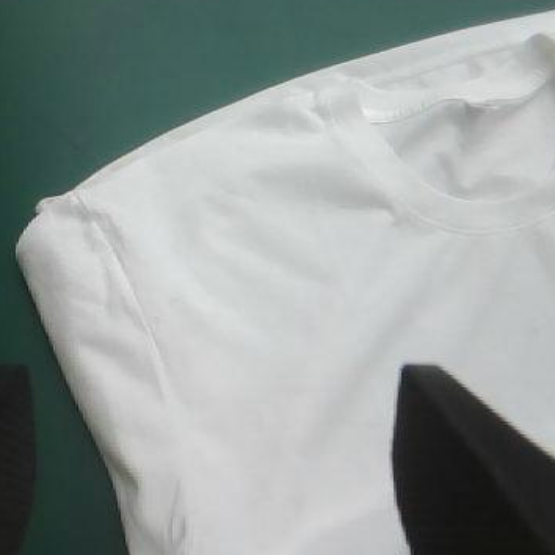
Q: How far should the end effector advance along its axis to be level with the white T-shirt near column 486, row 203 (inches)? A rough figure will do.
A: Roughly 13 inches
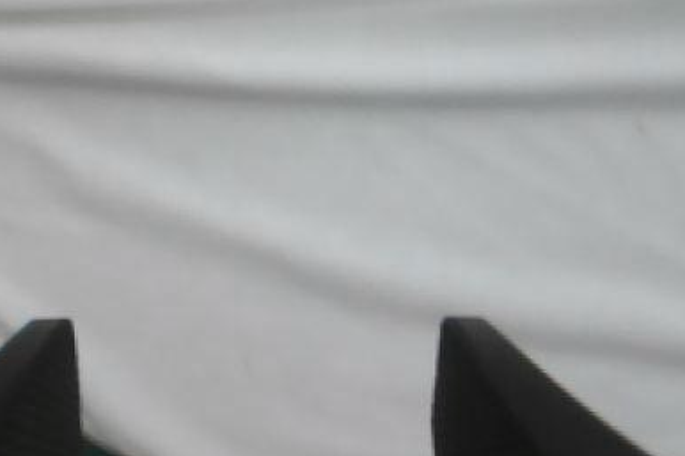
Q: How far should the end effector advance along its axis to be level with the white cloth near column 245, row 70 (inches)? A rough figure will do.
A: Roughly 8 inches
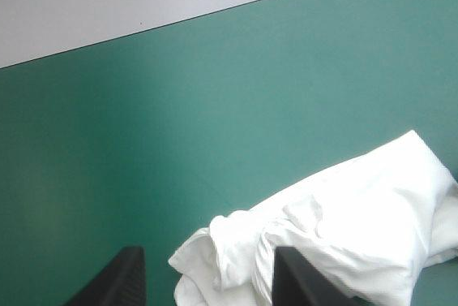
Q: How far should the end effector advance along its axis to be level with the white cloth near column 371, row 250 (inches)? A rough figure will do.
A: Roughly 7 inches
